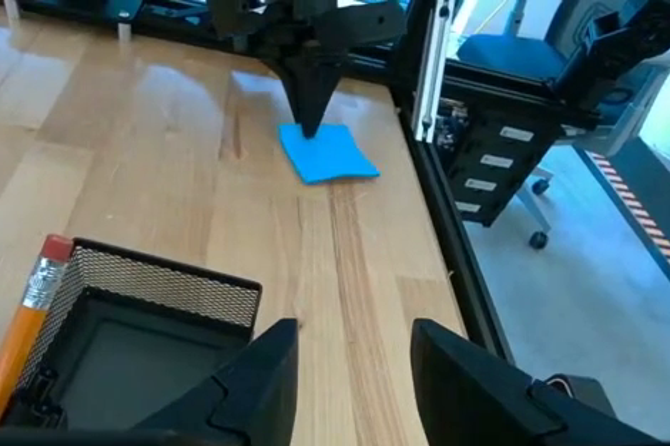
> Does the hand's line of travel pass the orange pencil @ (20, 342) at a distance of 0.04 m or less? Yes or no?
No
